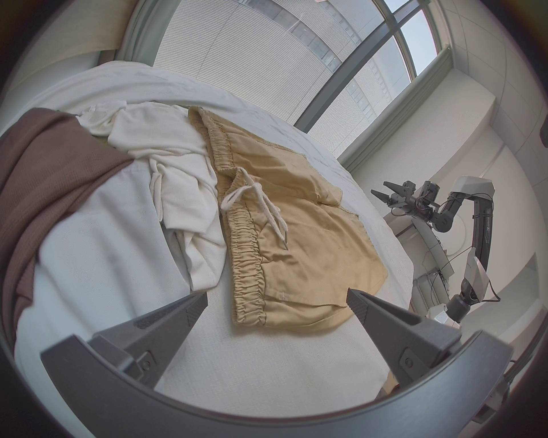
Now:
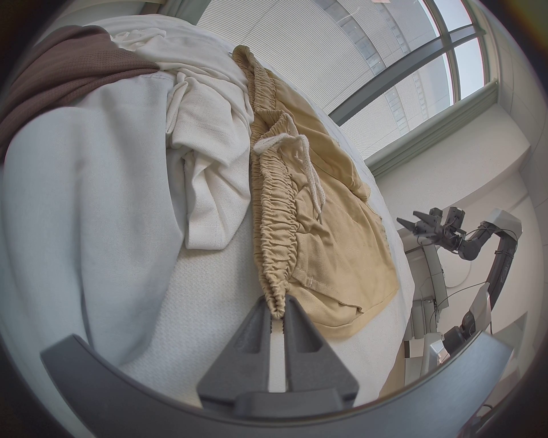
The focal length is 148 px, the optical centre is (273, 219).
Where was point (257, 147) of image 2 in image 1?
[223, 206]
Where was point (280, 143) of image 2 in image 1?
[242, 194]
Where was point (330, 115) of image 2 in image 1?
[296, 124]
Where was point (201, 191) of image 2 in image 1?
[193, 254]
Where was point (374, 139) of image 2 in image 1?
[345, 133]
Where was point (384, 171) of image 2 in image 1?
[361, 161]
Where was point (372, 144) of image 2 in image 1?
[344, 139]
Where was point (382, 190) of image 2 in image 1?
[361, 181]
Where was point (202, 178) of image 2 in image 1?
[191, 244]
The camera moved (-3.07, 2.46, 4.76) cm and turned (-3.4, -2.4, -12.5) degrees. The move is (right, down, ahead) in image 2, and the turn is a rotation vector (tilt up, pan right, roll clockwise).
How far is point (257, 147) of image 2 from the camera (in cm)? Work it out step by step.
In image 1: (223, 206)
Lens distortion: small
Without the rotation = (223, 206) rotated by (3.4, 2.4, 12.5) degrees = (234, 188)
Parallax in y = 188 − 147 = 41 px
Pixels from centre = 188 − 219 = -31 px
Depth = (focal length × move down − pixels from centre × move ahead) ÷ parallax = (148 × 2.46 − (-31) × 4.76) ÷ 41 = (364.08 − (-147.56)) ÷ 41 = 511.64 ÷ 41 = 12.5 cm
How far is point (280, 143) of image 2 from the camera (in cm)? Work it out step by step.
In image 1: (242, 194)
Lens distortion: too large to triangulate
Depth ≈ 12.9 cm
